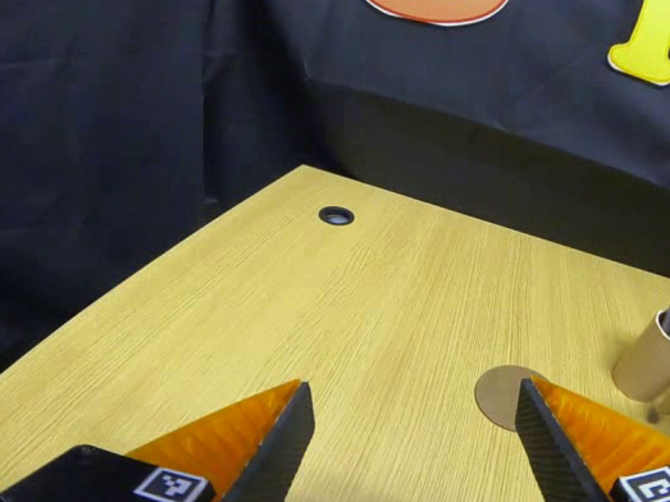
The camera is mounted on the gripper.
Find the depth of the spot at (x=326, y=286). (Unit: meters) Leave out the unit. 0.50
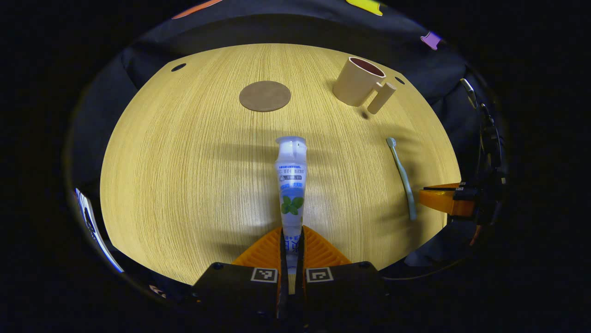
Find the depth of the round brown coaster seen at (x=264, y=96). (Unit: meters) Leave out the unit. 0.23
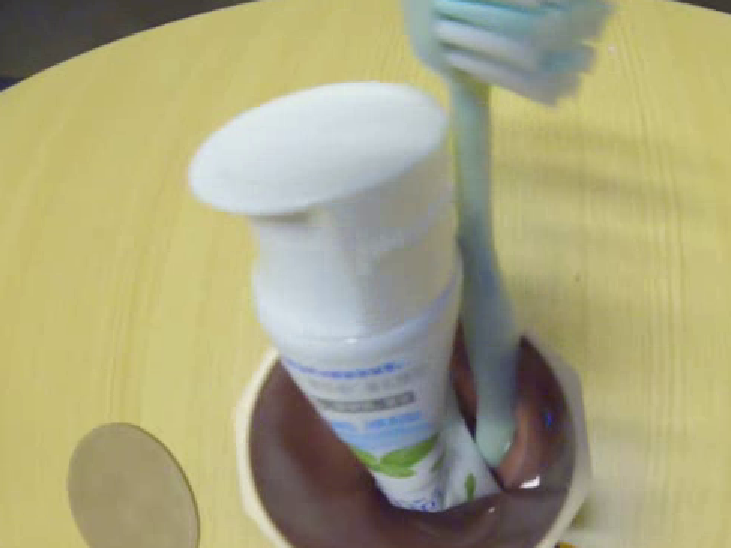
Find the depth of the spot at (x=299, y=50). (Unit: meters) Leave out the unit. 0.28
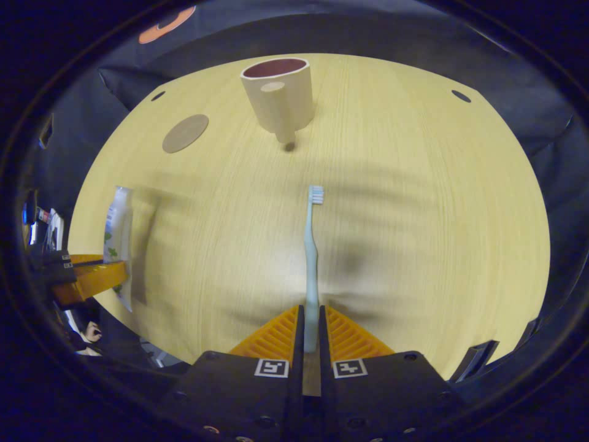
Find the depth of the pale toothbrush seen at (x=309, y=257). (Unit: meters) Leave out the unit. 0.18
